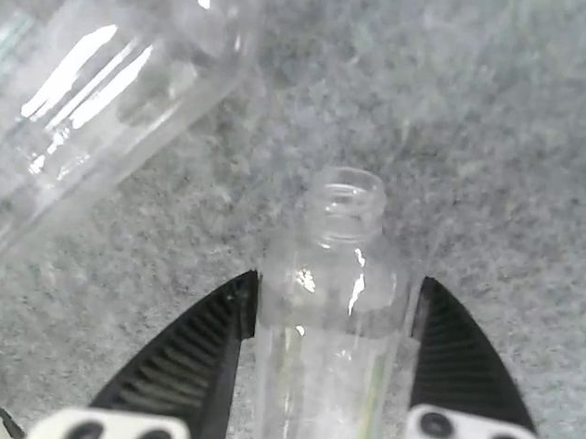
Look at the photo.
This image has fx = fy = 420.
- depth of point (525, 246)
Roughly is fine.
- approximately 0.13 m
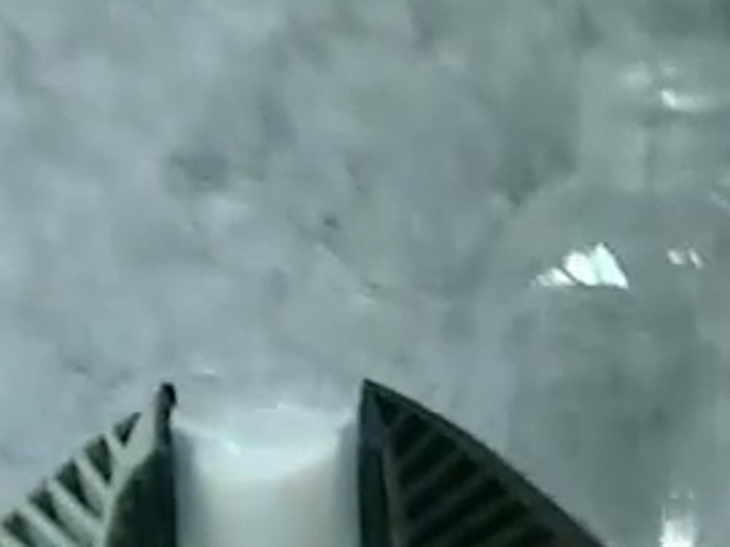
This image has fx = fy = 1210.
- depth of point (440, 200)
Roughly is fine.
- approximately 0.19 m
